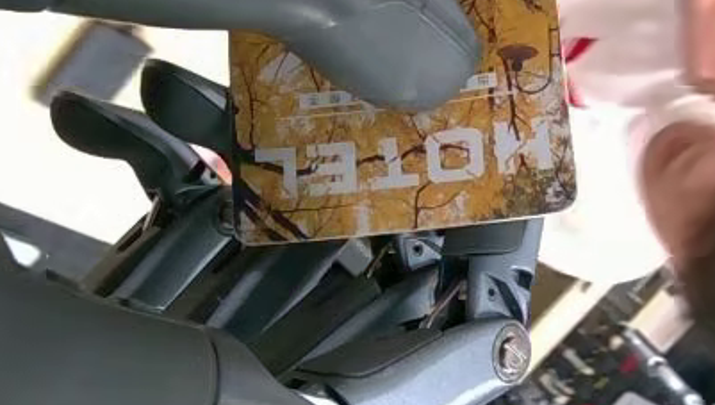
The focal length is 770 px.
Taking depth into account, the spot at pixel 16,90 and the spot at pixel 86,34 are 0.05m apart.
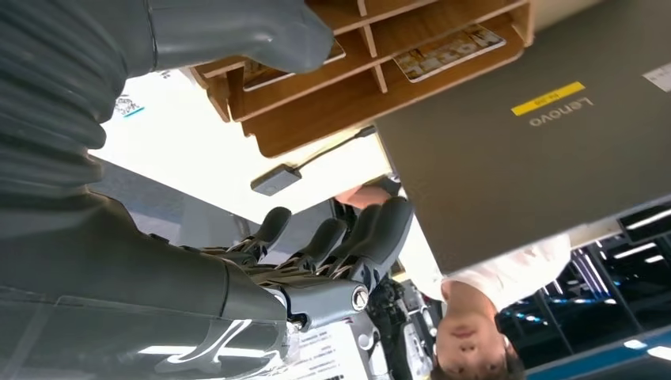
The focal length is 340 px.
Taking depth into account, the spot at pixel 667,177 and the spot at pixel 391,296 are 1.79m apart.
